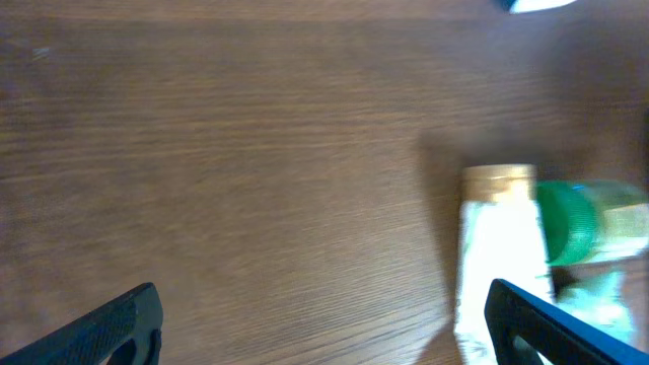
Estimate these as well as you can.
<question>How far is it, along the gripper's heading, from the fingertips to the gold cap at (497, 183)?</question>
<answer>148 millimeters</answer>
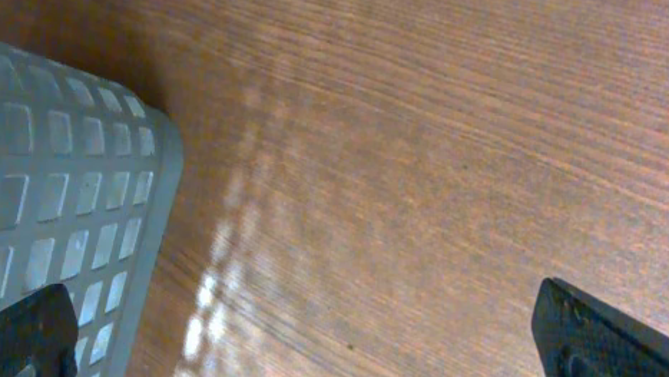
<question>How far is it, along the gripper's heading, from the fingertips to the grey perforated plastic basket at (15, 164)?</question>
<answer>105 millimeters</answer>
